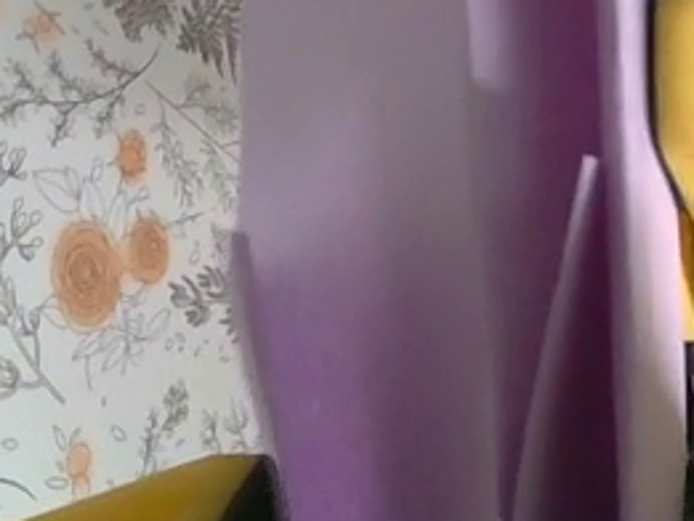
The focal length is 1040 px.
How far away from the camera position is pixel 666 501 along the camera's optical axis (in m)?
0.085

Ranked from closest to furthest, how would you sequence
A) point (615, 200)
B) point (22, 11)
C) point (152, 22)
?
point (615, 200) → point (22, 11) → point (152, 22)

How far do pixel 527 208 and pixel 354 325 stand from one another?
18 millimetres

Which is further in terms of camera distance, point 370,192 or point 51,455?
point 51,455

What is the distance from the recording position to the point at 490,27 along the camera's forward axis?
76mm

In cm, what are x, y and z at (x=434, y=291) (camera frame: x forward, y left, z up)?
(8.2, -0.7, -0.2)

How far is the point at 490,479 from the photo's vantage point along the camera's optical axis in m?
0.081

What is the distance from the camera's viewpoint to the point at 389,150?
82mm

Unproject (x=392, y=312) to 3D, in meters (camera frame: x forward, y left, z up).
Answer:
(0.085, -0.004, -0.004)

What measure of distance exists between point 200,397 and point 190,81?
139 millimetres

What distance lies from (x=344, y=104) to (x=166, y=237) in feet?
1.208

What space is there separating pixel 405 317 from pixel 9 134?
0.305 meters

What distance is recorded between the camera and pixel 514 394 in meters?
0.080

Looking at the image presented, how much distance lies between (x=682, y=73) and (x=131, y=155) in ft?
1.177

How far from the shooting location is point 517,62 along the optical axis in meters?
0.078

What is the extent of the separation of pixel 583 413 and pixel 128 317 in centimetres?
35.3

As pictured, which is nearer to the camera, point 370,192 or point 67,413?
point 370,192

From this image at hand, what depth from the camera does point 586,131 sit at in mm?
80

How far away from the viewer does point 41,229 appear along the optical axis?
1.230 ft

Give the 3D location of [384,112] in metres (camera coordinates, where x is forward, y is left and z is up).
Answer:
(0.082, -0.003, 0.012)

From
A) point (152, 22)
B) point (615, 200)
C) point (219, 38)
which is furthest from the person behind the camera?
point (219, 38)

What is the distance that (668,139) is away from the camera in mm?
88
